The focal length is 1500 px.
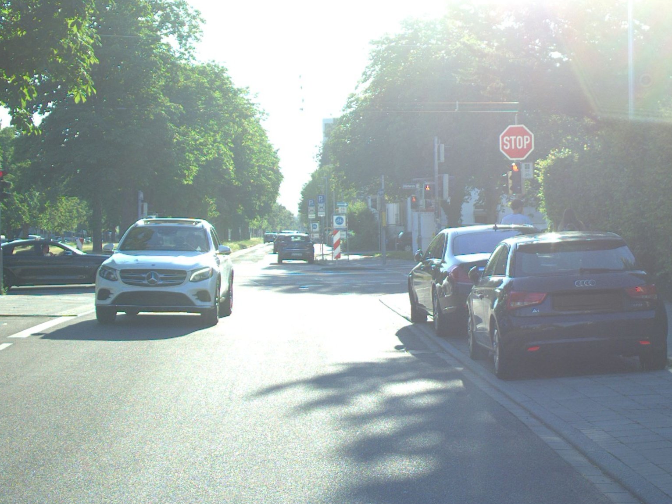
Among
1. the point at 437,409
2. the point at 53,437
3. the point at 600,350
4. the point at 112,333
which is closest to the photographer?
the point at 53,437

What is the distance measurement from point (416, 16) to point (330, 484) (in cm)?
6669

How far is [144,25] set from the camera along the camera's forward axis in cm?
6584

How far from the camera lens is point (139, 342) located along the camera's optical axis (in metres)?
20.0

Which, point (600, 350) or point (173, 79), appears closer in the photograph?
point (600, 350)

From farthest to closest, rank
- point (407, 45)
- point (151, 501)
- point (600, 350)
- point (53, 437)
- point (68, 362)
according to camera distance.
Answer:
point (407, 45) > point (68, 362) > point (600, 350) > point (53, 437) > point (151, 501)

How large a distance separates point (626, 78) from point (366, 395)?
20015 mm

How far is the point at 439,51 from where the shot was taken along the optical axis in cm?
7315

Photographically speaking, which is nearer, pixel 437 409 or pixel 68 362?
pixel 437 409

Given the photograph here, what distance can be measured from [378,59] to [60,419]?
6328 cm

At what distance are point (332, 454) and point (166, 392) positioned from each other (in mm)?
4170

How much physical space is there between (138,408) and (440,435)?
9.94 feet

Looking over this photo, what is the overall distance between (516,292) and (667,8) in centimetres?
1759

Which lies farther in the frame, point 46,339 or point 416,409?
point 46,339

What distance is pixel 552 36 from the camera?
33975 millimetres

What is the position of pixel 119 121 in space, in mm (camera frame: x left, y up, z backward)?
(10054, 6027, -70204)

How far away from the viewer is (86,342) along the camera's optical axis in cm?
1964

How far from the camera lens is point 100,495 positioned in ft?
28.8

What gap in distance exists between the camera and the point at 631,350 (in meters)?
14.2

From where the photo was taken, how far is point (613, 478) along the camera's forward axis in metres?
9.13

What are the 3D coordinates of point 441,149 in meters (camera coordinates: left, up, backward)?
(-4.40, 4.28, -62.89)

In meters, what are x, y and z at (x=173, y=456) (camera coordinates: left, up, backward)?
(1.09, -1.36, -10.07)

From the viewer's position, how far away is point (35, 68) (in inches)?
1221
